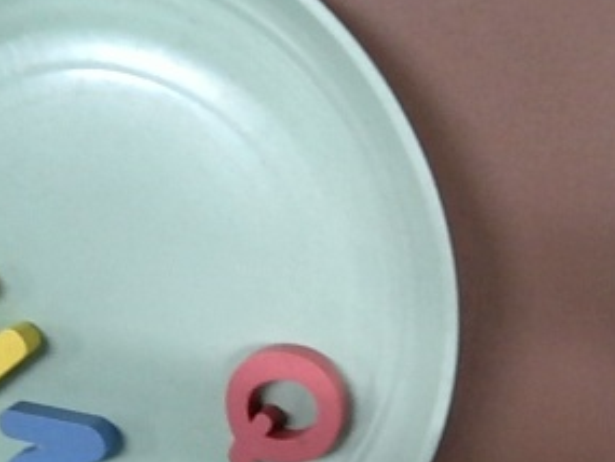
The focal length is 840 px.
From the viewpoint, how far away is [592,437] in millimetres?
220

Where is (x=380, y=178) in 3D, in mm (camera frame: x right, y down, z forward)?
(18, -13, 209)

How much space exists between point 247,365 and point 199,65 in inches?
3.04

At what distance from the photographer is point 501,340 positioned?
221mm

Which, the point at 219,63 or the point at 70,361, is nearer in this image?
the point at 219,63

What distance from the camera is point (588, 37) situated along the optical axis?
0.206m

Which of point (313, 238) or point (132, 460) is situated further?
point (132, 460)

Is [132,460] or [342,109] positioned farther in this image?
[132,460]

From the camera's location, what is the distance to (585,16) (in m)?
0.206

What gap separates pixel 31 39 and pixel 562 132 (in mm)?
137

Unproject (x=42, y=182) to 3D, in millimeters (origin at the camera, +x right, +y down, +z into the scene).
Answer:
(-70, -12, 238)

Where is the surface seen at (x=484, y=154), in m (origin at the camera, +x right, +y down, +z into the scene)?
(0.046, -0.019, 0.215)

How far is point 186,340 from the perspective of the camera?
0.773ft

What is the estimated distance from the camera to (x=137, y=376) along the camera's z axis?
9.46 inches

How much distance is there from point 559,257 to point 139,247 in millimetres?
113

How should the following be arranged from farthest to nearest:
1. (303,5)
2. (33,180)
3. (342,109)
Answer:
(33,180), (342,109), (303,5)

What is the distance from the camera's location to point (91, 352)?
0.242 m

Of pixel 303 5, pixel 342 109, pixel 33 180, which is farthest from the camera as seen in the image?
pixel 33 180

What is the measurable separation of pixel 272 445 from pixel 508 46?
12.0 centimetres

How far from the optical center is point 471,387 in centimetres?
22.5

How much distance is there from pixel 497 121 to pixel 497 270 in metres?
0.038

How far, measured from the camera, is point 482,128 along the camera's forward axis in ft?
0.704

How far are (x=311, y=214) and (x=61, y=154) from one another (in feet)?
0.226
